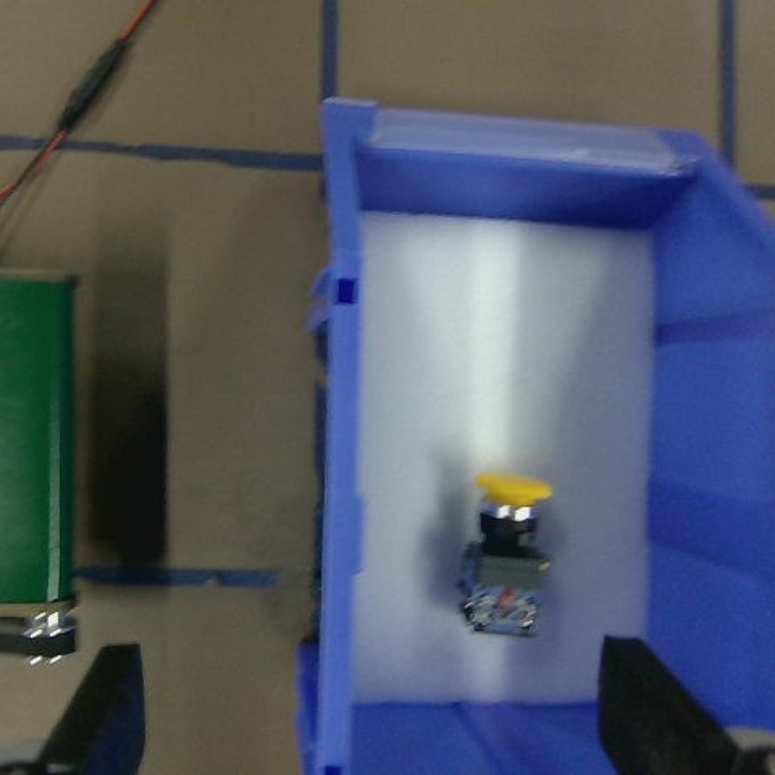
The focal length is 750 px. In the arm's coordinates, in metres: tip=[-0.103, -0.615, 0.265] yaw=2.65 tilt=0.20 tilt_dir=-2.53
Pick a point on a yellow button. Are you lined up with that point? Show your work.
Yellow button: pixel (514, 491)
Where the gripper would land: (295, 529)
Offset right in the picture ≈ 0.103 m
Offset up in the picture ≈ 0.021 m
Picture right, in the arm's axes = (cos(yaw), sin(yaw)) = (cos(2.65), sin(2.65)) = (-0.882, 0.472)
Picture up, in the arm's axes = (-sin(yaw), cos(yaw)) = (-0.472, -0.882)
Move = offset right · picture right + offset up · picture up = 0.103 · (-0.882, 0.472) + 0.021 · (-0.472, -0.882) = (-0.101, 0.030) m
Target = tip + move = (-0.103, -0.615) + (-0.101, 0.030) = (-0.204, -0.585) m
Distance to move = √((-0.101)² + 0.030²) = 0.105 m
Lined up (within 0.02 m)? 0.105 ≥ 0.02, so no
